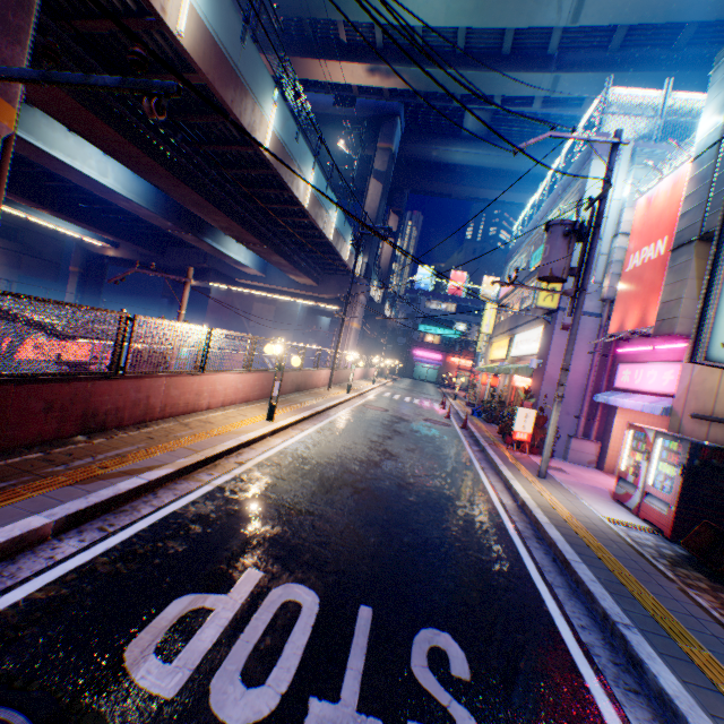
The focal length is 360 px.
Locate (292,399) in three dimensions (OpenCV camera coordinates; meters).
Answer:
(-2.82, 1.54, 14.67)

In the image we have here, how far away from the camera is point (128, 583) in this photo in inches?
138

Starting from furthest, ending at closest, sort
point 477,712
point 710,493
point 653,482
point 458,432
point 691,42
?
point 691,42, point 458,432, point 653,482, point 710,493, point 477,712

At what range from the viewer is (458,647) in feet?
11.7

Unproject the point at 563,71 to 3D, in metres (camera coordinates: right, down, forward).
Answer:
(13.25, -19.04, 23.75)

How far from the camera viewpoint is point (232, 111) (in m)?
11.9

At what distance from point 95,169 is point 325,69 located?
64.5 feet

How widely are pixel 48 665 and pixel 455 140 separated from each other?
43.4m

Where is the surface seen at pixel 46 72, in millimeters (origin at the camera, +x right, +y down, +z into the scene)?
(-2669, -2448, 3066)

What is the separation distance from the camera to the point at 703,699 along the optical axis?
129 inches

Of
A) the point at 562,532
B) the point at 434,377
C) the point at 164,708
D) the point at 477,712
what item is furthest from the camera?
the point at 434,377

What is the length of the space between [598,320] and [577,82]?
2046 cm

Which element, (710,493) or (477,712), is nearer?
(477,712)

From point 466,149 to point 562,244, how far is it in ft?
106

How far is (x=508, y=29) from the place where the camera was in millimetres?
22844

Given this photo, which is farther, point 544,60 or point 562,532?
point 544,60

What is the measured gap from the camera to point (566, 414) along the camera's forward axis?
14.2 metres

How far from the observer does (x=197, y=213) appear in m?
19.0

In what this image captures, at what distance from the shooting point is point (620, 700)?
332 cm

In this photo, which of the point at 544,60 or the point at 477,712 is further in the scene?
the point at 544,60

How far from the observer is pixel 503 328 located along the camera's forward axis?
79.7 ft

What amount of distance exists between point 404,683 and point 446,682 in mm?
394

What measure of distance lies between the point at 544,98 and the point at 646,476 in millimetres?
31507
